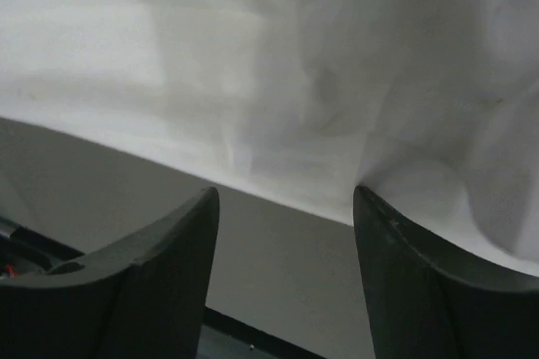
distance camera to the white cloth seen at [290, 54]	12 cm
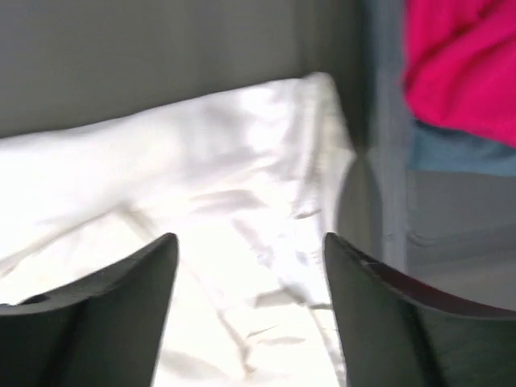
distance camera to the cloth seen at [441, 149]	25 cm
